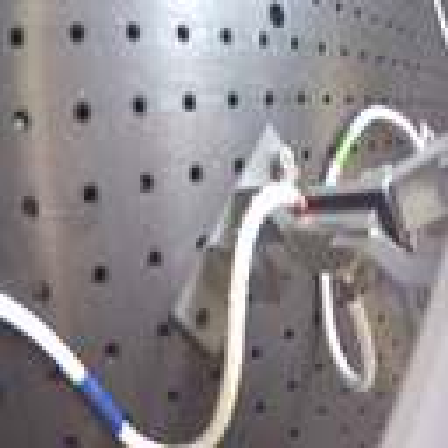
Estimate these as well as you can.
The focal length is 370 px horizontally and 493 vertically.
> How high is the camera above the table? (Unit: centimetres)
13.8cm
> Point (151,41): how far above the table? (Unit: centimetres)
0.0cm
